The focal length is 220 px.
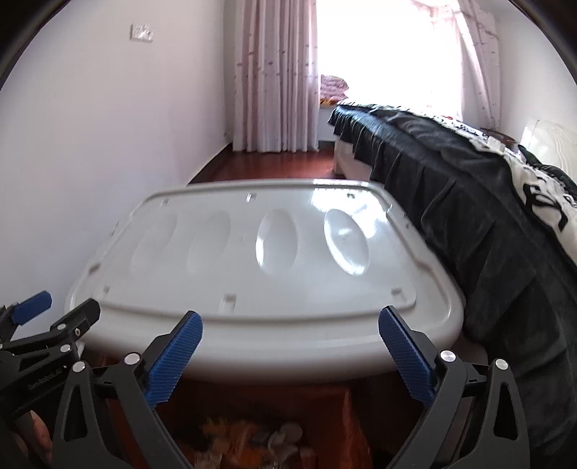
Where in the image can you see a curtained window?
[273,72]

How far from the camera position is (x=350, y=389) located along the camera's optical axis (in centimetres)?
22.6

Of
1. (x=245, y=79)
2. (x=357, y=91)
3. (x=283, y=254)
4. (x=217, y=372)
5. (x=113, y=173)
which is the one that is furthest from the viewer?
(x=357, y=91)

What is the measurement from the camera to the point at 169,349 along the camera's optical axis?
7.1cm

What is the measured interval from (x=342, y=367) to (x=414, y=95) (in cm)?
304.6

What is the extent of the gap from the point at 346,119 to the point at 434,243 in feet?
2.788

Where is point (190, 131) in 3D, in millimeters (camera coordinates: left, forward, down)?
(628, 1150, -745)

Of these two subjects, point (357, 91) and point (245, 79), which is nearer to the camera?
point (245, 79)

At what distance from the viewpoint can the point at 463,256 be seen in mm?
293

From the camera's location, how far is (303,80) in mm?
1513

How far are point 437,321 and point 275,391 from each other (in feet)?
0.750

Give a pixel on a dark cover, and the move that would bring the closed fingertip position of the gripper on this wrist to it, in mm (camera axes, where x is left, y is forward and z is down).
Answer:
(468, 201), offset (-295, 145, -117)

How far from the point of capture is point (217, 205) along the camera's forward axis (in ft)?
1.508

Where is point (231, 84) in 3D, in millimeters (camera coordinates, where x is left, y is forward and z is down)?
(538, 1555, -1504)

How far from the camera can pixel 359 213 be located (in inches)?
17.22

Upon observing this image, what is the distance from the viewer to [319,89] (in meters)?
1.598

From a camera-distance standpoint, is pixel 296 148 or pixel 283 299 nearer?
pixel 283 299

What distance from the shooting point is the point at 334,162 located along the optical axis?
5.058ft

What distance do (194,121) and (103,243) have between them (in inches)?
46.40
